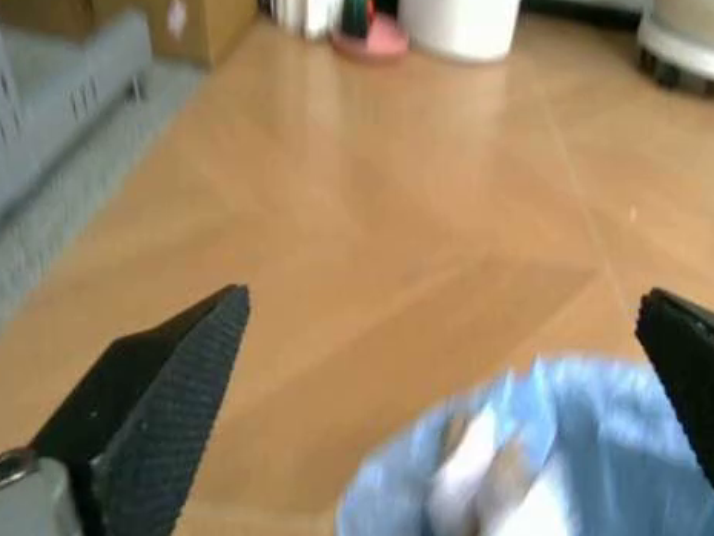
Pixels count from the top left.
the point at (548, 85) z distance from camera (m)	1.326
viewer distance to the point at (16, 217) (m)	0.753
distance from camera to the point at (324, 326) (m)	0.657
nearer of the point at (264, 40) and the point at (280, 506)	point at (280, 506)
the point at (490, 29) depth value (m)	1.356
Distance (the point at (264, 40), the point at (16, 217)) (m)	0.760
